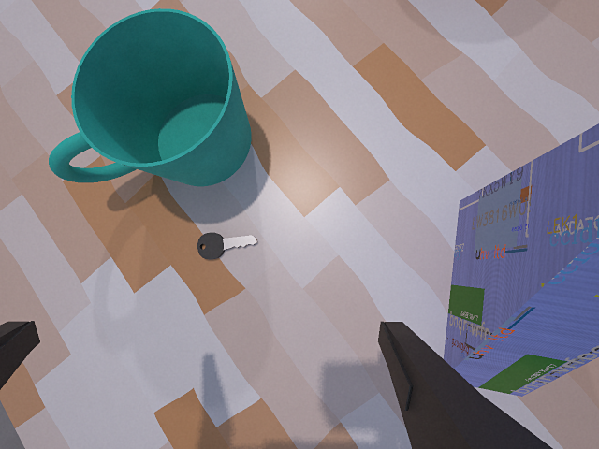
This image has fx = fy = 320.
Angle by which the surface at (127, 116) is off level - 83°
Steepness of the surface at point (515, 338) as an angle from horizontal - 56°
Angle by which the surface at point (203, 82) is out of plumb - 7°
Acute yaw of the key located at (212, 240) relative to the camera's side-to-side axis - 6°
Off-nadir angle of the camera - 10°
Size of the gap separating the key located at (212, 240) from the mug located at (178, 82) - 35 millimeters
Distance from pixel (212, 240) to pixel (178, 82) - 116 millimeters
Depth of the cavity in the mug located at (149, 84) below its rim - 70 millimeters
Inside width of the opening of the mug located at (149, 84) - 87 millimeters
